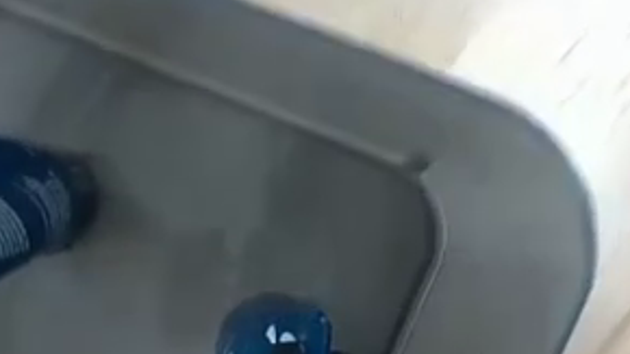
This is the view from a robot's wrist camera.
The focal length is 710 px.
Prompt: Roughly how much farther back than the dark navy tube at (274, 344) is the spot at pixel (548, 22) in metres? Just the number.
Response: 0.089

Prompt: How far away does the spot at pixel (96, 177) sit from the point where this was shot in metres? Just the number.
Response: 0.194

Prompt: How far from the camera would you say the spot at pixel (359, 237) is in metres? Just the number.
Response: 0.192

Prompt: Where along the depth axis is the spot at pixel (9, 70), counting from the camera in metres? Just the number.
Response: 0.196

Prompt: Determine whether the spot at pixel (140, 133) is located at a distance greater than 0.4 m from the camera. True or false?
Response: False.

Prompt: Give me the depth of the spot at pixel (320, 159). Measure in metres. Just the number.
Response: 0.193

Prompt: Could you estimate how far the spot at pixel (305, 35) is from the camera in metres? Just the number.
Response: 0.195

